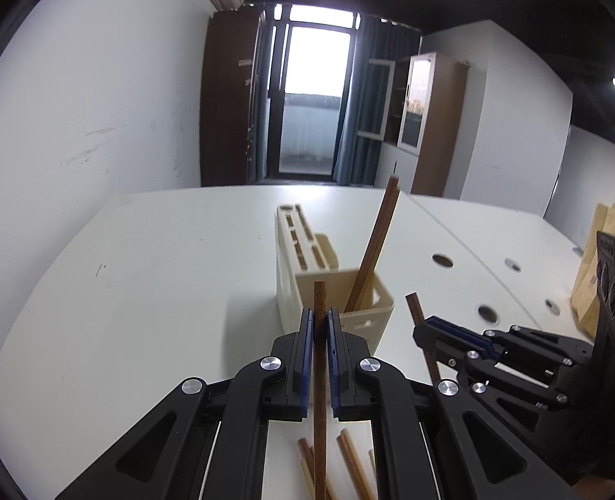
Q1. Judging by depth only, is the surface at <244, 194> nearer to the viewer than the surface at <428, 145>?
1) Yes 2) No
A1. 1) Yes

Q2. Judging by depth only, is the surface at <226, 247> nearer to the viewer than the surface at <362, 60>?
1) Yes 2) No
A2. 1) Yes

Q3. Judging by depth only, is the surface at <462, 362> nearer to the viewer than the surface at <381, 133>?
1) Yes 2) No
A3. 1) Yes

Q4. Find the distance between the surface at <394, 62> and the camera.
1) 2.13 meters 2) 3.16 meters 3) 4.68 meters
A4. 1) 2.13 meters

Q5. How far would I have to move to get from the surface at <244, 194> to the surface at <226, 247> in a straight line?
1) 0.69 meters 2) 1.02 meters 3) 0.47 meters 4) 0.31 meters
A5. 4) 0.31 meters

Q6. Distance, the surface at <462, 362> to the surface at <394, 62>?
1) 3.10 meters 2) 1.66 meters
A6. 1) 3.10 meters

